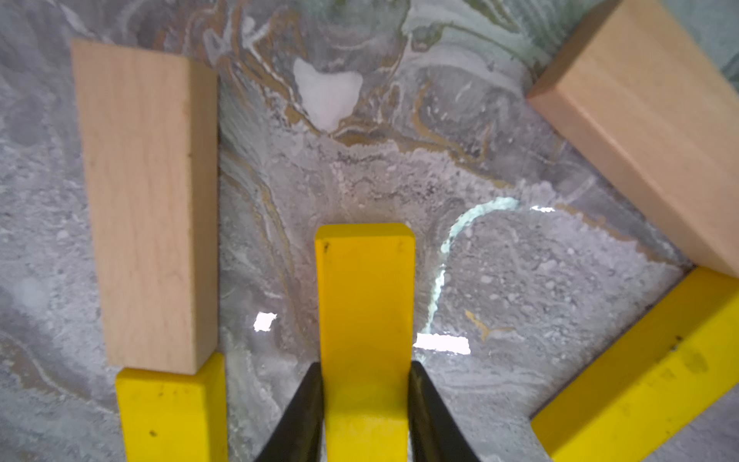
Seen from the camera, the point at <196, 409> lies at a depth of 8.8 centimeters.
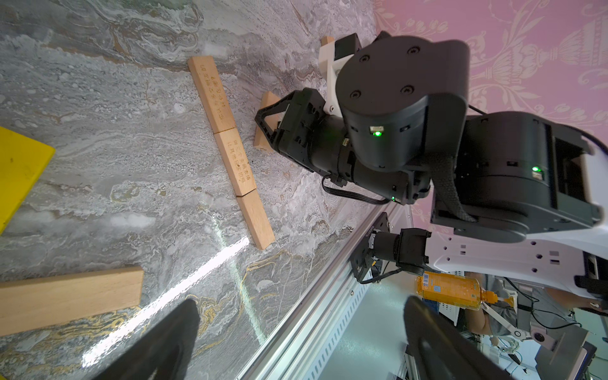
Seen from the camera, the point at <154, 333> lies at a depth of 7.3 centimeters.
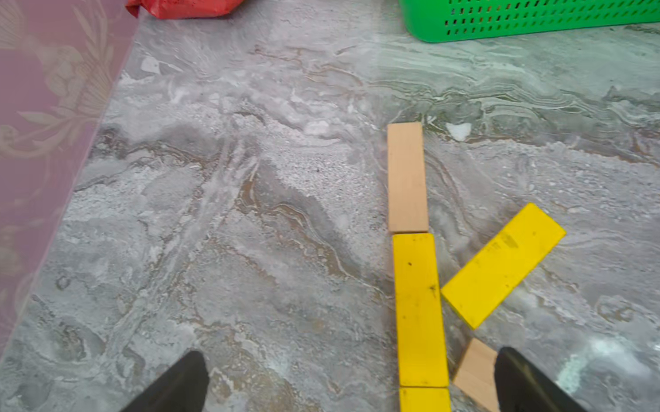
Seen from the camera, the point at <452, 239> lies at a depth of 22.0 centimeters.
